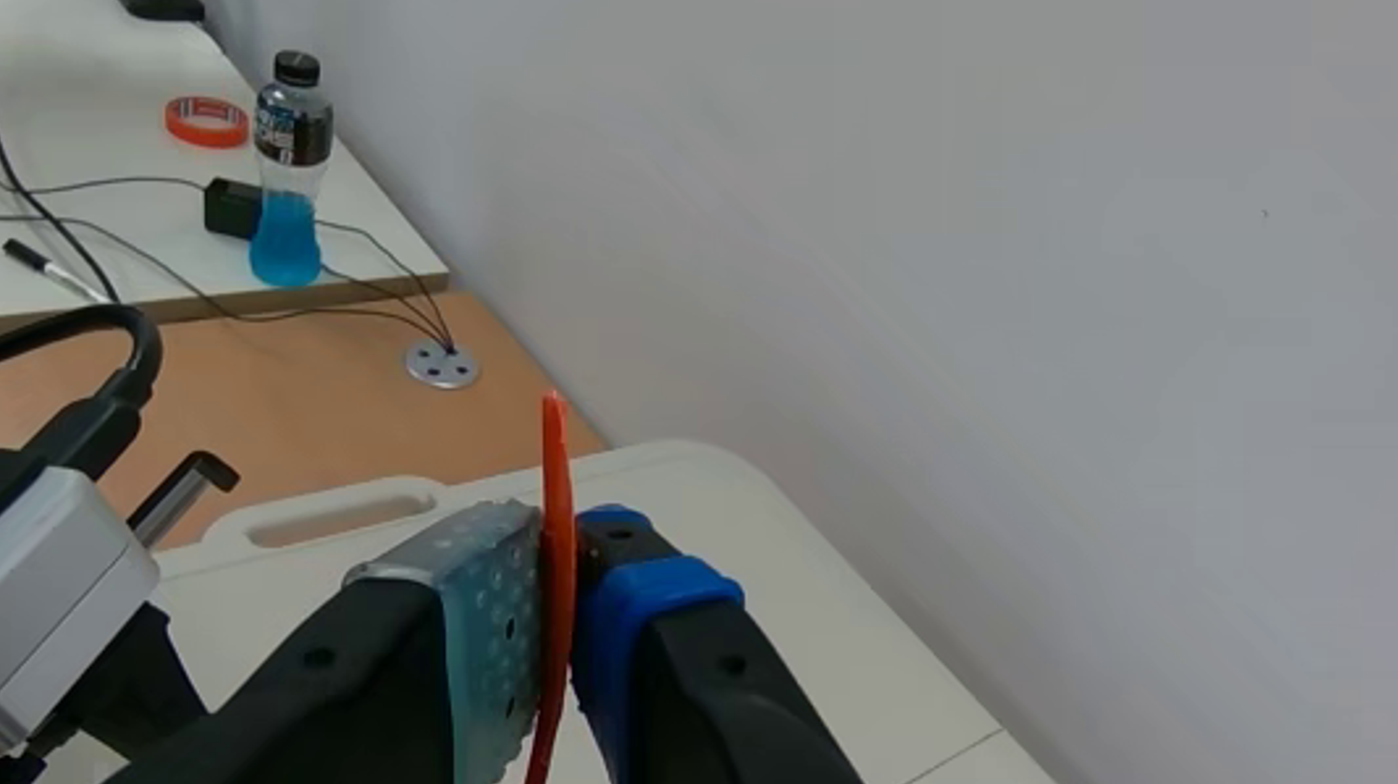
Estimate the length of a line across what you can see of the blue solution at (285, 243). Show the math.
True size ≈ 9.0 cm
Endpoints: (285, 192), (285, 284)
Size in pixels = 284 - 192 = 92 px
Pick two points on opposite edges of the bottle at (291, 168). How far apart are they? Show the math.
True size ≈ 22.5 cm
Endpoints: (287, 285), (296, 54)
Size in pixels = sqrt((296 - 287)^2 + (285 - 54)^2) = 231 px
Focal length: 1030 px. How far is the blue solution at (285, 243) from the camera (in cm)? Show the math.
Depth = focal length * true size / size in pixels = 1030 * 9.0 / 92 = 100.8 cm
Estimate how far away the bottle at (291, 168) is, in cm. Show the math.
Depth = focal length * true size / size in pixels = 1030 * 22.5 / 231 = 100.3 cm
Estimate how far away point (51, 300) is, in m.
0.919
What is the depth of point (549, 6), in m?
0.920
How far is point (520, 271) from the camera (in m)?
1.064
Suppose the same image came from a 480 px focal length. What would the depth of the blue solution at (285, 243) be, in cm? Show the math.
Depth = focal length * true size / size in pixels = 480 * 9.0 / 92 = 47.0 cm
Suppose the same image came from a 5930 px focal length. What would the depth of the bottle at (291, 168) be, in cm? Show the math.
Depth = focal length * true size / size in pixels = 5930 * 22.5 / 231 = 577.6 cm
